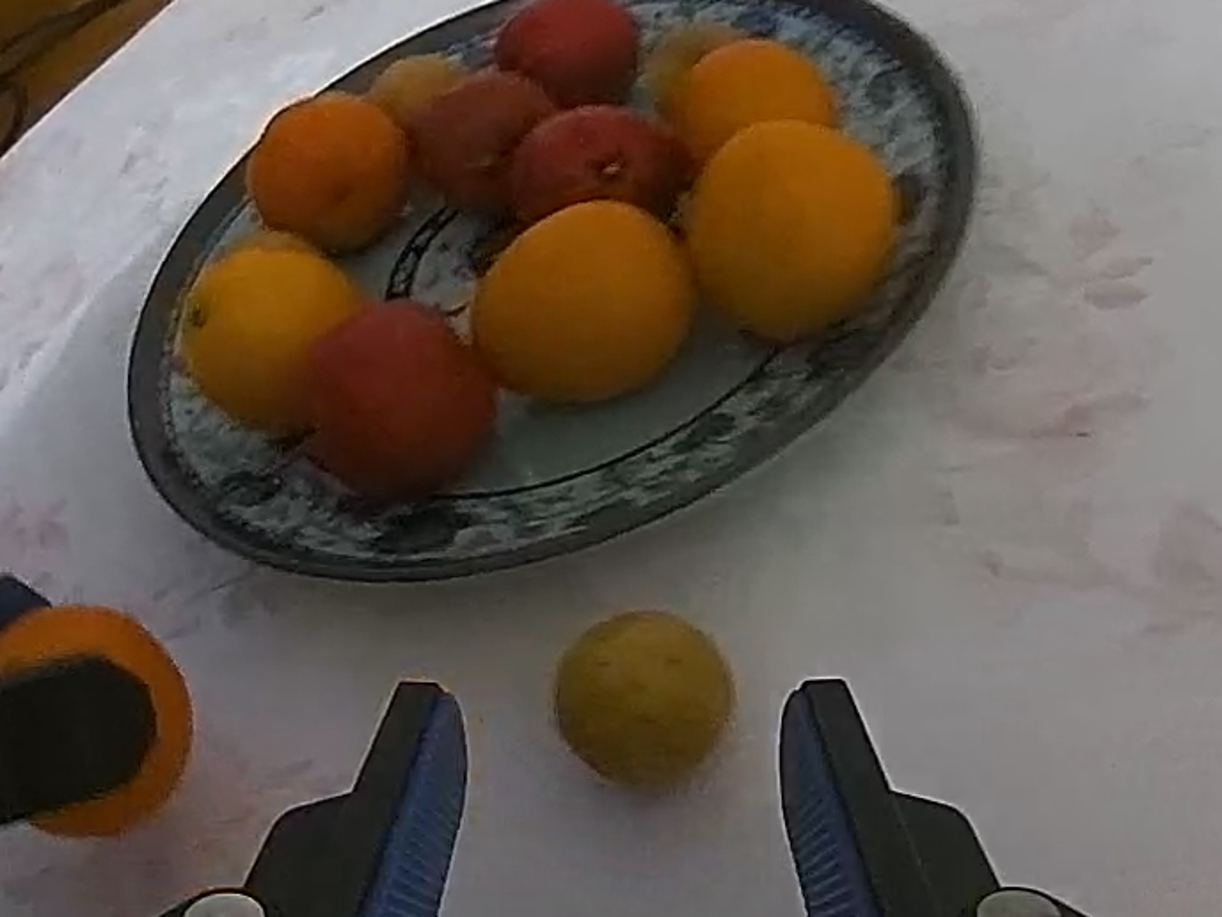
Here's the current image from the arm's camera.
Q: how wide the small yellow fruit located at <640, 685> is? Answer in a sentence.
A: The small yellow fruit located at <640, 685> is roughly 0.023 meters across.
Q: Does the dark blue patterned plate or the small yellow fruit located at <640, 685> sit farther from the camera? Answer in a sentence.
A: Looking at the dark blue patterned plate and the small yellow fruit located at <640, 685>, the one further back is the dark blue patterned plate.
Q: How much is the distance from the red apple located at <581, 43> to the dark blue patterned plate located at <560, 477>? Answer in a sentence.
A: The distance from the red apple located at <581, 43> to the dark blue patterned plate located at <560, 477> is 0.102 meters.
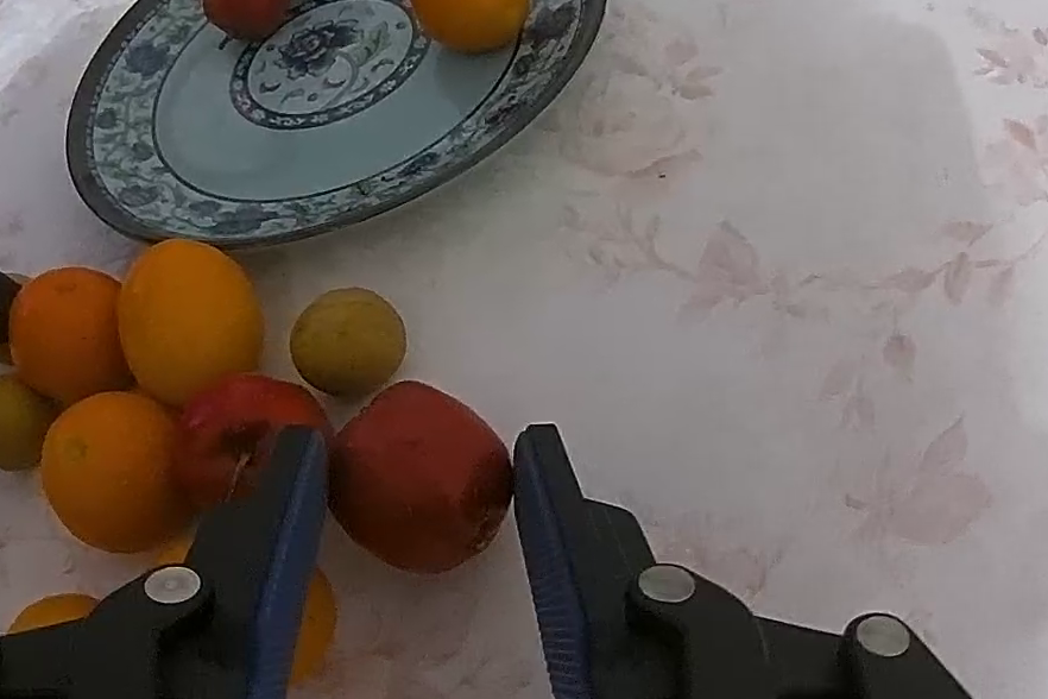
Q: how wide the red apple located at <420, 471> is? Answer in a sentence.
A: The red apple located at <420, 471> is roughly 0.031 meters across.
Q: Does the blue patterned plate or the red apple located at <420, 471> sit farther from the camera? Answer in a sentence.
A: Looking at the blue patterned plate and the red apple located at <420, 471>, the one further back is the blue patterned plate.
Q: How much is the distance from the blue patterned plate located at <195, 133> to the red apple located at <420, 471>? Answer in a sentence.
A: The distance from the blue patterned plate located at <195, 133> to the red apple located at <420, 471> is 0.146 meters.
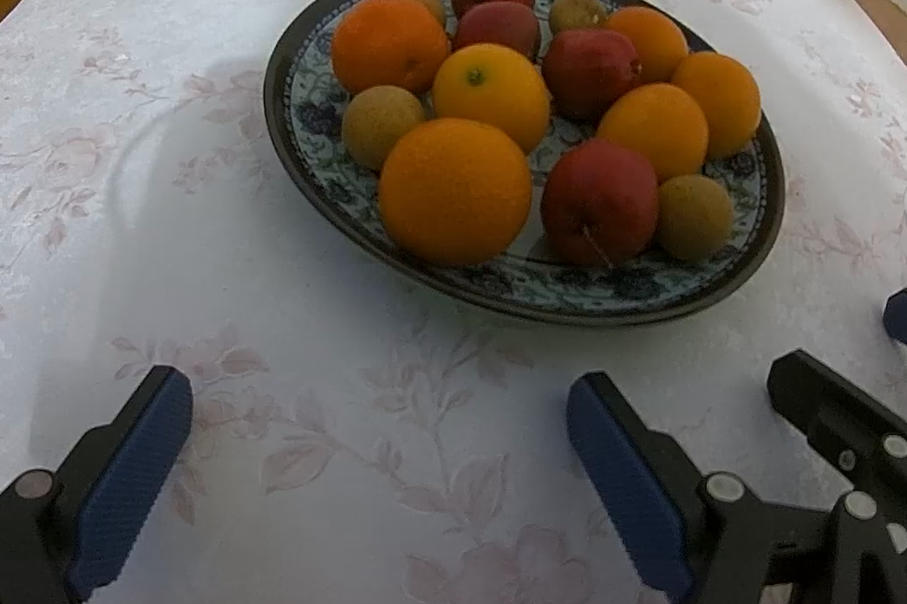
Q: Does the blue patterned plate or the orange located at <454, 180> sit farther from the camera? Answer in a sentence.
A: Looking at the blue patterned plate and the orange located at <454, 180>, the one further back is the blue patterned plate.
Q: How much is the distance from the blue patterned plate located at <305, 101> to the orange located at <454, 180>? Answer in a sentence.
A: The distance from the blue patterned plate located at <305, 101> to the orange located at <454, 180> is 0.069 meters.
